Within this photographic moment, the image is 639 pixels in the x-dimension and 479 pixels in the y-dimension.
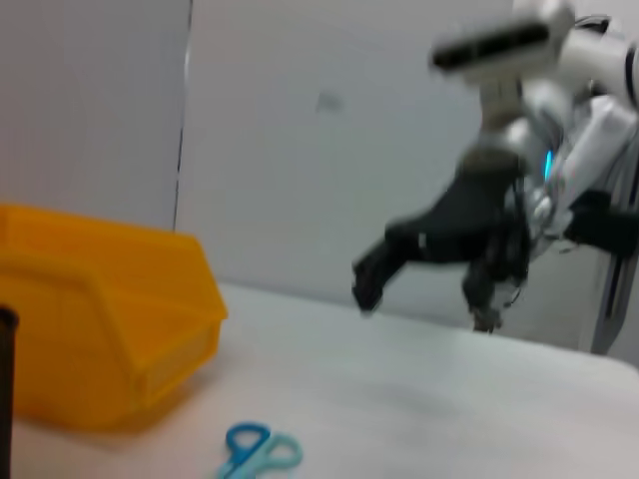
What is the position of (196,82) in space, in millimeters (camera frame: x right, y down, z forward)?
(-152, -209, 797)

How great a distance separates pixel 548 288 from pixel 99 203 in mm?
2239

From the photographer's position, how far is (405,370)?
592 mm

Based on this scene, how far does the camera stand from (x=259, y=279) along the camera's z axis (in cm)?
83.0

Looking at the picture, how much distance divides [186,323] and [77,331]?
0.121 meters

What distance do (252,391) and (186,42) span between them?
49.0cm

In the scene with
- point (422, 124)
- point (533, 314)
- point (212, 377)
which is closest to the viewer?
point (212, 377)

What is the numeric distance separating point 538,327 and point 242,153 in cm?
211.7

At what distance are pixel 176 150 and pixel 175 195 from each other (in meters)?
0.061

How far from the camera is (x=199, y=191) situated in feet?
2.702

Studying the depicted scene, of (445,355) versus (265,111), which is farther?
(265,111)

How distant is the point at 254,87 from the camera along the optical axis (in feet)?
2.576

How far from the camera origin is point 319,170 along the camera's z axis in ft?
2.589

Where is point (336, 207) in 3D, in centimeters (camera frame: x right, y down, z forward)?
(3.1, -4.6, 79.4)

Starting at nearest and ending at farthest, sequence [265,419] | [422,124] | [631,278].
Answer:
[265,419], [422,124], [631,278]

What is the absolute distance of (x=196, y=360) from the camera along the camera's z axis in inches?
18.27

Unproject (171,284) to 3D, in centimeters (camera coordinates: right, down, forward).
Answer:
(-11.7, 3.5, 50.2)

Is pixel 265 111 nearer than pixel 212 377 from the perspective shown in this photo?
No

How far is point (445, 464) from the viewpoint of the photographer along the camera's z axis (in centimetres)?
42.4

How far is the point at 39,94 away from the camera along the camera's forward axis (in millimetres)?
570

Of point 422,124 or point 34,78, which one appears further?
point 422,124

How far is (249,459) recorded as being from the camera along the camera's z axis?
384 millimetres

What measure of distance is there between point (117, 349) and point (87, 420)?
0.062 metres
